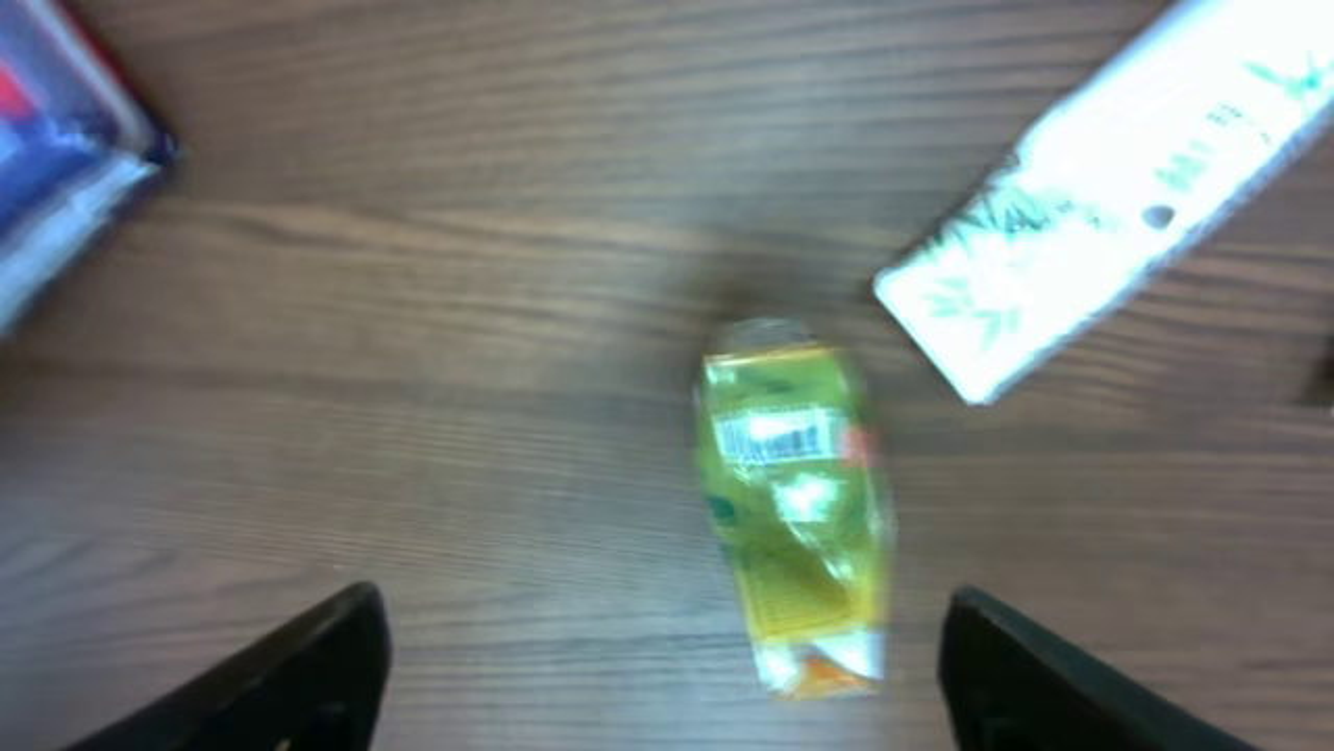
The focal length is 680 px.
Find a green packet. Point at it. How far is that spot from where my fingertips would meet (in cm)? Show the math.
Where the fingertips would meet: pixel (659, 621), depth: about 9.5 cm
Green packet: pixel (803, 524), depth: about 22.4 cm
Ahead = object depth - fingertip depth = 22.4 - 9.5 = 12.9 cm
Right of the fingertips: about 4.7 cm
Down from the fingertips: about 1.6 cm
Distance = sqrt(ahead^2 + right^2 + down^2) = sqrt(12.9^2 + 4.7^2 + 1.6^2) = 13.8 cm
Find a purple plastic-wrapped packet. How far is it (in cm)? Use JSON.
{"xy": [86, 147], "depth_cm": 24.0}
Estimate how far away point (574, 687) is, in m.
0.31
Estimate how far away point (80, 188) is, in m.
0.26
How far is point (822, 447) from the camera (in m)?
0.22
